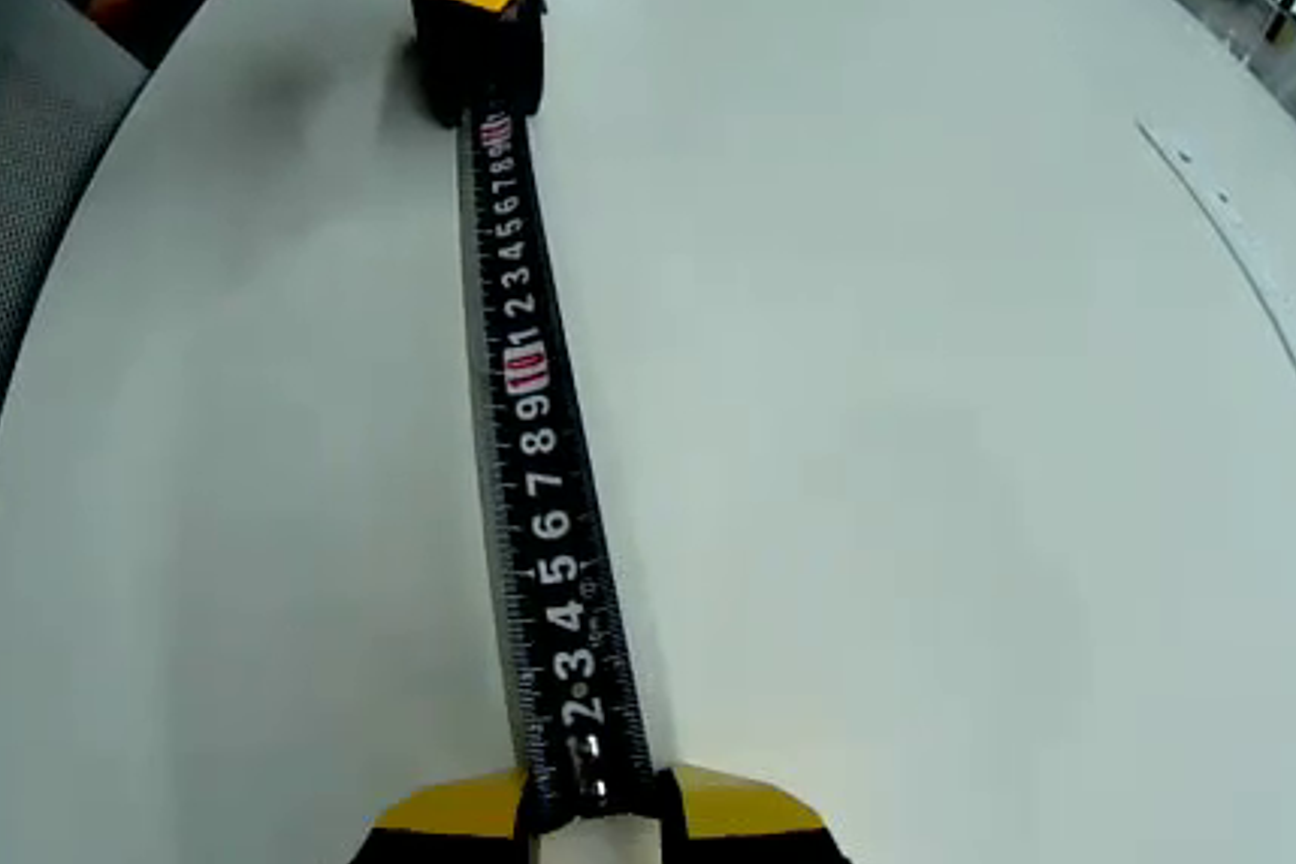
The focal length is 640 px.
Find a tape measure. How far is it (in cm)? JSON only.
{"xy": [560, 617], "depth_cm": 12.7}
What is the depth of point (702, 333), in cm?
16.9
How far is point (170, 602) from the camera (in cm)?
14.4
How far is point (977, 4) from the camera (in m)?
0.274
